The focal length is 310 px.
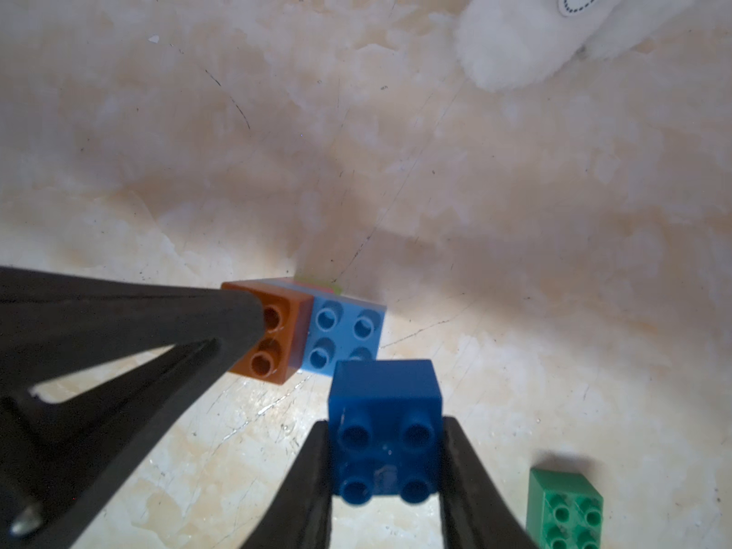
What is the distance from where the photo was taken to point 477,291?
0.611 ft

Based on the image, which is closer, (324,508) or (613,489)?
(324,508)

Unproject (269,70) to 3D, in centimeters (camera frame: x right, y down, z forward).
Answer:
(-6.1, -12.2, 20.0)

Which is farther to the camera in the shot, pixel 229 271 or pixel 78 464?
pixel 229 271

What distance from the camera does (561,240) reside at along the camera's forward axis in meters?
0.181

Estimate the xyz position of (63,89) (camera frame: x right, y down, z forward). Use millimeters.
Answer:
(-201, -115, 214)

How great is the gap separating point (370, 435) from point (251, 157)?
178 millimetres

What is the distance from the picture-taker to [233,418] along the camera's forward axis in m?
0.202

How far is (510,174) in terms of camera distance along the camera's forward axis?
0.604ft

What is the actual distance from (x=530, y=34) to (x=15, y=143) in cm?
32.5

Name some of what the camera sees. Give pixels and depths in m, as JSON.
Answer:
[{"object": "longer light blue brick", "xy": [343, 333], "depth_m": 0.134}, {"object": "dark blue brick", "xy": [384, 399], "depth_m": 0.085}, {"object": "orange brick", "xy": [273, 342], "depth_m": 0.118}, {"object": "green brick", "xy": [563, 510], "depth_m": 0.163}]

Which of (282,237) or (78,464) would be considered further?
(282,237)

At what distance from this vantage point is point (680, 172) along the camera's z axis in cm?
17.4

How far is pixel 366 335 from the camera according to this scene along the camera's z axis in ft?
0.433

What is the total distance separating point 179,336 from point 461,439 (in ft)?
0.269

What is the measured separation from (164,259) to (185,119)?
86mm

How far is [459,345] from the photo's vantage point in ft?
0.615

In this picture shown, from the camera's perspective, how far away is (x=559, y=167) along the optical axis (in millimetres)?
181
